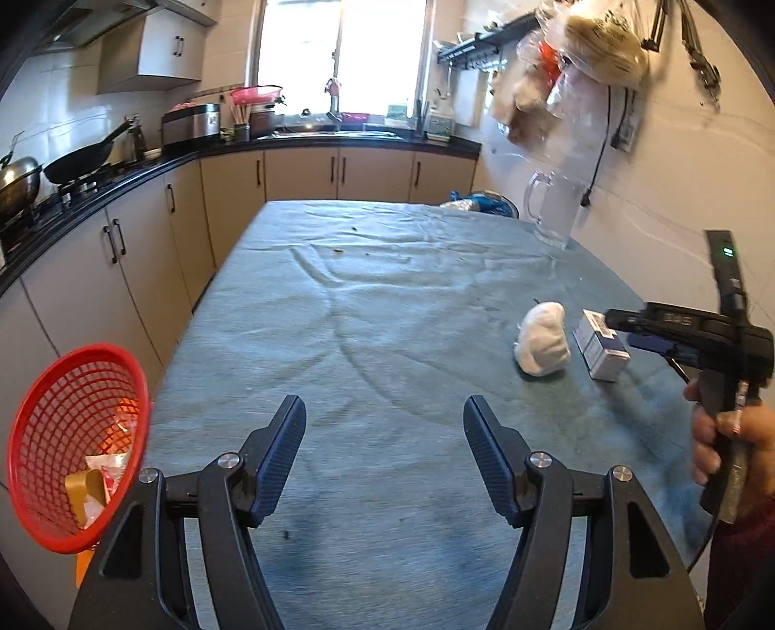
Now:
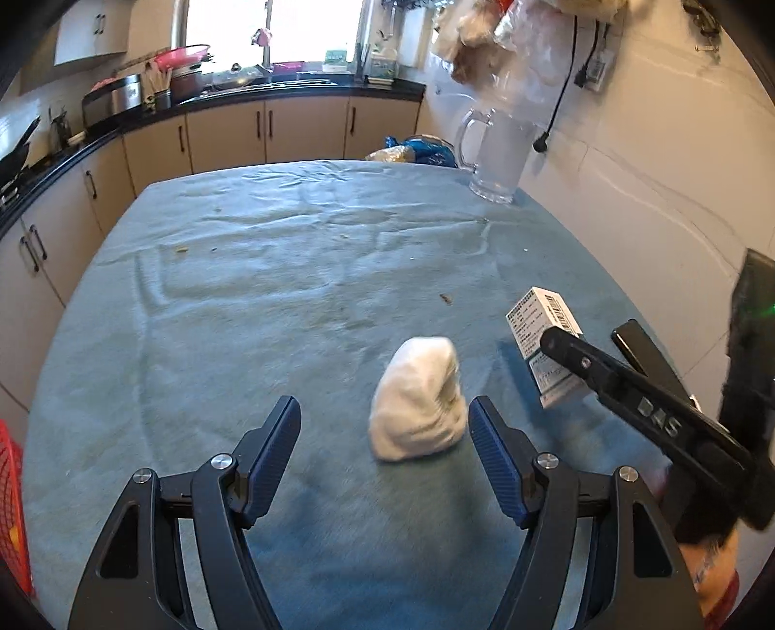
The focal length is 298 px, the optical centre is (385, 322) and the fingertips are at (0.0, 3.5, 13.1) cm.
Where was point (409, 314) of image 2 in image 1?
[517, 307]
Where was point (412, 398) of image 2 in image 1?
[550, 326]
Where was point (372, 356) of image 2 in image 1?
[504, 325]
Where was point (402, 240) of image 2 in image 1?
[501, 265]
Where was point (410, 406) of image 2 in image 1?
[549, 331]
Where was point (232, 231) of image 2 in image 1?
[377, 244]
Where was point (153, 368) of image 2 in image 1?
[347, 319]
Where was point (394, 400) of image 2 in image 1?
[538, 329]
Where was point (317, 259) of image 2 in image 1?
[449, 270]
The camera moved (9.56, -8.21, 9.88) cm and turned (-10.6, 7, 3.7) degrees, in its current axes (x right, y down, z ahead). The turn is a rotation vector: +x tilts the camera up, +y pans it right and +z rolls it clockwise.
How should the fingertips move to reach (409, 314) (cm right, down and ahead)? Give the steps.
Same point in image 1: (517, 307)
Lens distortion: small
Corrected for the turn = (517, 307) rotated by (10.6, -7, -3.7) degrees = (476, 245)
Disparity in y = 245 - 314 = -69 px
Pixels from centre = 245 - 322 = -77 px
Depth = (focal length * move down - pixels from centre * move ahead) / disparity = (298 * (-8.21) - (-77) * 9.88) / (-69) = (-2446.58 - (-760.76)) / (-69) = -1685.82 / (-69) = 24.4 cm
Right of the camera = (x - centre x) * depth / focal length = (409 - 385) * 24.4 / 298 = 2.0 cm
Down from the camera = (y - centre y) * depth / focal length = (314 - 322) * 24.4 / 298 = -0.7 cm
From the fingertips = (right, down, depth) - fingertips = (2.0, -0.7, 24.4) - (0.0, 3.5, 13.1) = (2.0, -4.2, 11.3) cm
Is that point where the fingertips would close? no
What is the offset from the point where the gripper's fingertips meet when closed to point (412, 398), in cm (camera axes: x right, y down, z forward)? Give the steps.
Same point in image 1: (550, 326)
Lens distortion: noticeable, but triangulation still works here
Corrected for the turn = (550, 326) rotated by (10.6, -7, -3.7) degrees = (506, 263)
Disparity in y = 263 - 398 = -135 px
Pixels from centre = 263 - 322 = -59 px
Depth = (focal length * move down - pixels from centre * move ahead) / disparity = (298 * (-8.21) - (-59) * 9.88) / (-135) = (-2446.58 - (-582.92)) / (-135) = -1863.66 / (-135) = 13.8 cm
Right of the camera ≈ 1.3 cm
Down from the camera ≈ 3.7 cm
From the fingertips = (right, down, depth) - fingertips = (1.3, 3.7, 13.8) - (0.0, 3.5, 13.1) = (1.3, 0.2, 0.7) cm
Is that point where the fingertips would close? maybe
